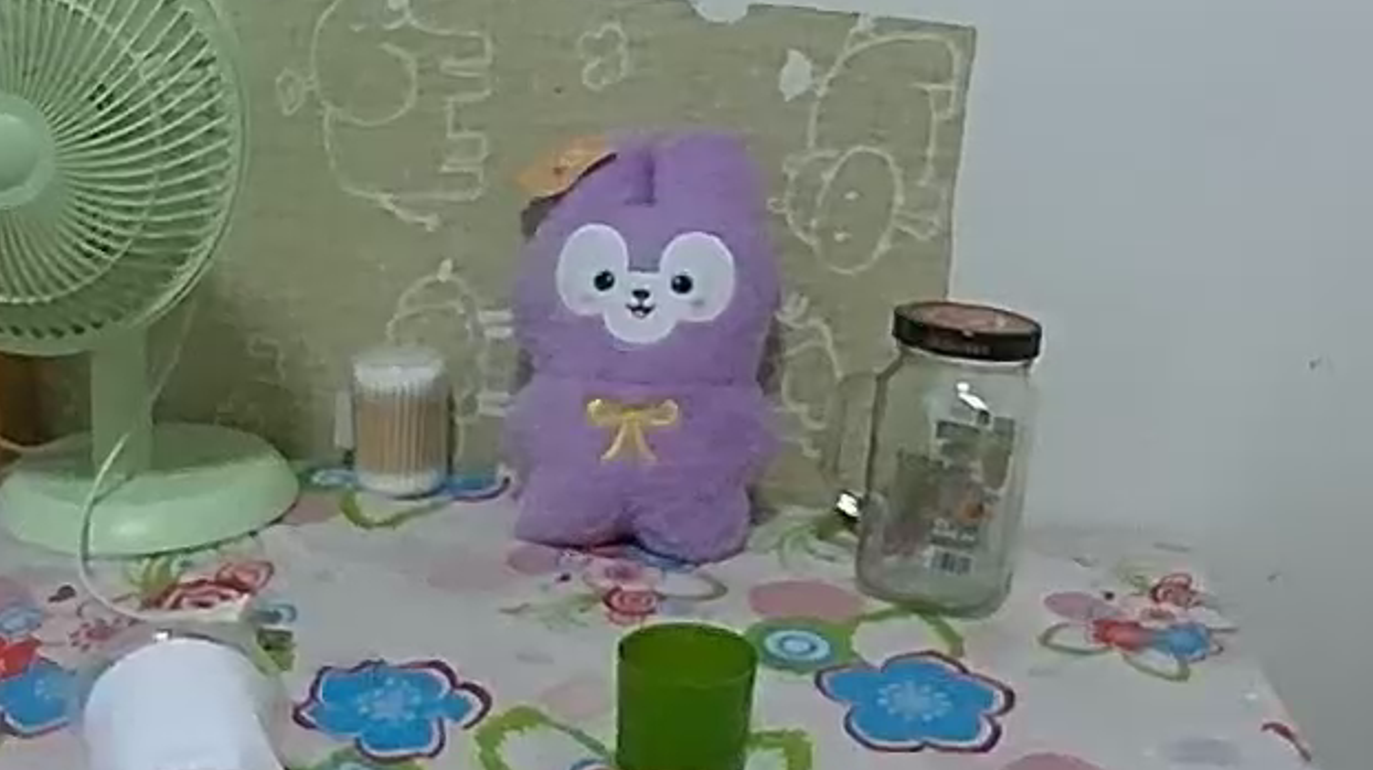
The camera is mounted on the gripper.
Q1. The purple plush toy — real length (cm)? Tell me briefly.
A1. About 22.1cm, I think.

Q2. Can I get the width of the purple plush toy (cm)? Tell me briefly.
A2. It's about 13.0cm across.

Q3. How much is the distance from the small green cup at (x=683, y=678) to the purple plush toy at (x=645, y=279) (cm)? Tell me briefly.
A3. Just about 25.8cm.

